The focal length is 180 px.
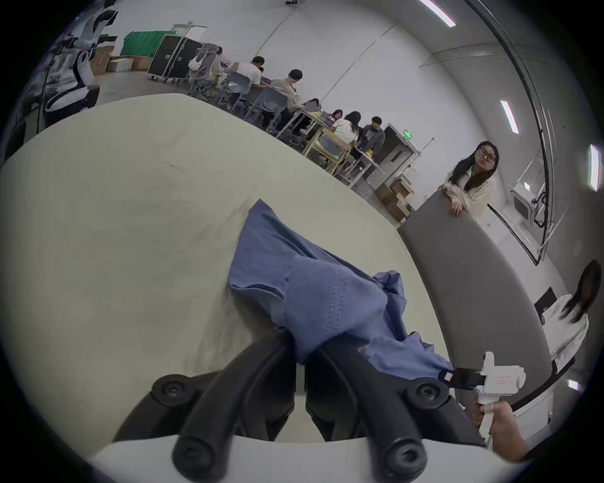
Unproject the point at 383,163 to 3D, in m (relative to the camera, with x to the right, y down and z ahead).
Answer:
(3.164, -3.076, 6.085)

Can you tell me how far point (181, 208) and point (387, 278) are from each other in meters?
0.61

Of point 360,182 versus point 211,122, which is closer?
point 211,122

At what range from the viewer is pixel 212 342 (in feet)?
0.65

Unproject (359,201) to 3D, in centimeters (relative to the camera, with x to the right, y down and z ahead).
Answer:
(39.2, -28.2, 115.6)

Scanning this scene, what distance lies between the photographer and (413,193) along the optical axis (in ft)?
19.38

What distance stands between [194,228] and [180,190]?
0.12 metres

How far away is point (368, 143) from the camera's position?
336.9cm

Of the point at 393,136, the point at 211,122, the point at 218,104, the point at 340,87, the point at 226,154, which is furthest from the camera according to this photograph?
the point at 393,136

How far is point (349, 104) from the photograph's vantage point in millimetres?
4228

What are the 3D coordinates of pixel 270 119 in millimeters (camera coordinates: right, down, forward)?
(-577, -2240, 2712)

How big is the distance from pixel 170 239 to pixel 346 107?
596.1 cm

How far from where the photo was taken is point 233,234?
0.35 m

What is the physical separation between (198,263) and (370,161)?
10.160 ft

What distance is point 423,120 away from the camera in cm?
413.0

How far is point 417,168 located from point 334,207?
663.3 cm

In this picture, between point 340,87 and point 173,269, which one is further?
point 340,87

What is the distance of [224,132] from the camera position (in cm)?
65.4

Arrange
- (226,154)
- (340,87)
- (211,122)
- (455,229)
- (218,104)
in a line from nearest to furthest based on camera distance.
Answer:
(226,154) < (211,122) < (455,229) < (218,104) < (340,87)

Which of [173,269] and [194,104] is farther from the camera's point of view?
[194,104]

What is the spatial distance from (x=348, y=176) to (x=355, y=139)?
129.1cm

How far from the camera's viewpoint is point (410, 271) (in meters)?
0.88

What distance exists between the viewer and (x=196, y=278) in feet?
0.80
